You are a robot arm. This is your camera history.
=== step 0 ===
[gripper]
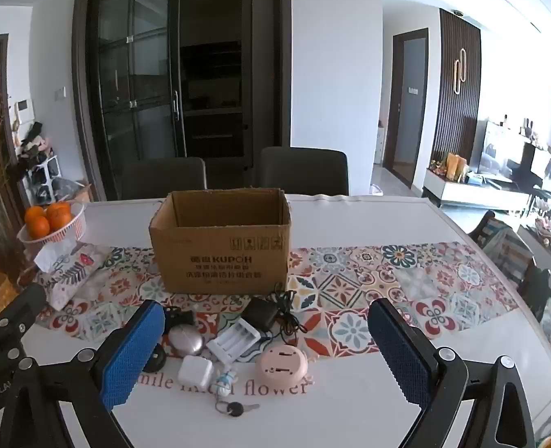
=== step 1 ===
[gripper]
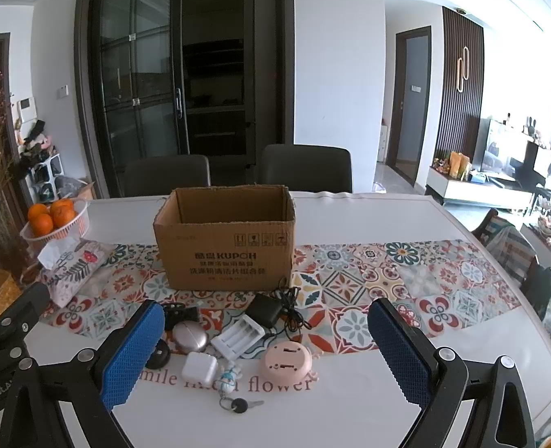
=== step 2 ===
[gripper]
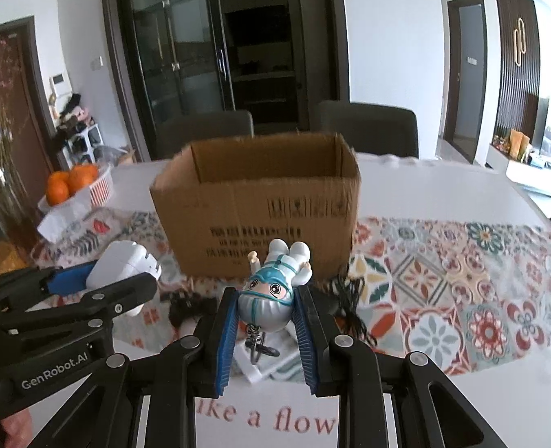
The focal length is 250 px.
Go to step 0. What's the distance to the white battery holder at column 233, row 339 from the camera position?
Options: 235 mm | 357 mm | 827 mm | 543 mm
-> 357 mm
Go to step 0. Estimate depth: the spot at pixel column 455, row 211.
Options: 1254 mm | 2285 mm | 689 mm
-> 2285 mm
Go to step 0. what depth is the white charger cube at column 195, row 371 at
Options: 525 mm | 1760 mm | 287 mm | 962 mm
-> 287 mm
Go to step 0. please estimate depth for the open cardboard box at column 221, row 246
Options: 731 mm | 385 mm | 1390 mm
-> 385 mm
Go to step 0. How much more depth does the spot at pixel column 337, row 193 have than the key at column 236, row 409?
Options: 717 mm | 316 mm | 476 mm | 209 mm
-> 717 mm
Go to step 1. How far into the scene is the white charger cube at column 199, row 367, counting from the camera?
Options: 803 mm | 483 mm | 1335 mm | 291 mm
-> 291 mm
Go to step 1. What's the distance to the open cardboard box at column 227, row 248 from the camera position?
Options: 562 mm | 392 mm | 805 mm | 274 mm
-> 392 mm
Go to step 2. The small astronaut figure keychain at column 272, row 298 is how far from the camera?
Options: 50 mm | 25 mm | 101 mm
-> 101 mm
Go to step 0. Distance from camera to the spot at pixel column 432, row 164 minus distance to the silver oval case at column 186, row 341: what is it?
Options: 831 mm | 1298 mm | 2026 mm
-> 2026 mm
